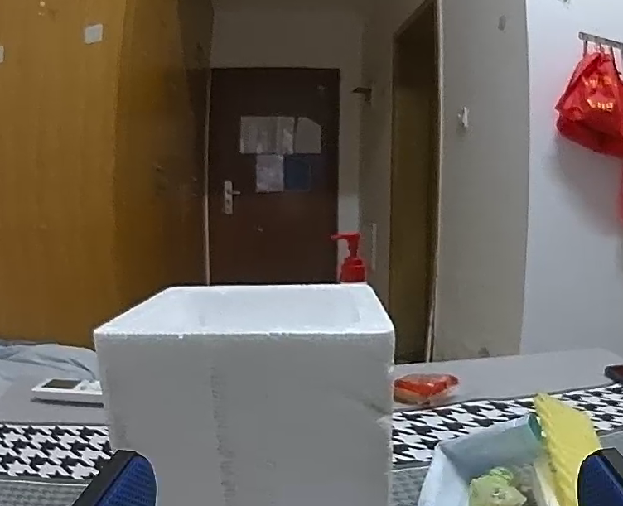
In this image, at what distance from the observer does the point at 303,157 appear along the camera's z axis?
4.029 metres

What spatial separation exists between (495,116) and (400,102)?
4.284 ft

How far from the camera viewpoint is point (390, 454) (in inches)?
11.20

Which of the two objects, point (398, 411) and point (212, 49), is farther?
point (212, 49)

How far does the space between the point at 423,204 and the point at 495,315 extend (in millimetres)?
1365

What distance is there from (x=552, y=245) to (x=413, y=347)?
1697 millimetres

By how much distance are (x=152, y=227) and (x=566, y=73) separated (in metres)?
1.644

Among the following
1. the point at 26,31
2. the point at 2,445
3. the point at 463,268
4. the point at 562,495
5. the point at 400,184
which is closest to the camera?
the point at 562,495

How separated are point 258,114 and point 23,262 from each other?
2.788 m

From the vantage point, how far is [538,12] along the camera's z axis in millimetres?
1424

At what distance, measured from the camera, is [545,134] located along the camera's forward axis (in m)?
1.464

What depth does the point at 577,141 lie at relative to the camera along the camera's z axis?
144.5 cm

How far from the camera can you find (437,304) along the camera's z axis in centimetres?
230.6

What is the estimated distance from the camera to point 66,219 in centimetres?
145.1

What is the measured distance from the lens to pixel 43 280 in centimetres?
146.2

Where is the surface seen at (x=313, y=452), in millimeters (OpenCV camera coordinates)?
(0, 116, 283)

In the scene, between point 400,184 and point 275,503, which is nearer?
point 275,503

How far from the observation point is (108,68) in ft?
4.655

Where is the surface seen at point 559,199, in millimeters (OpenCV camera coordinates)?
(783, -186, 1488)

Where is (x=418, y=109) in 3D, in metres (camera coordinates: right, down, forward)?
(0.618, -0.858, 2.901)

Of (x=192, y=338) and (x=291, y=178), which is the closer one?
(x=192, y=338)

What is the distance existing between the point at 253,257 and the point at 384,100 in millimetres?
1629

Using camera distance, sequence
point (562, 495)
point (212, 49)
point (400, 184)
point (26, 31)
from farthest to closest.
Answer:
point (212, 49) > point (400, 184) > point (26, 31) > point (562, 495)
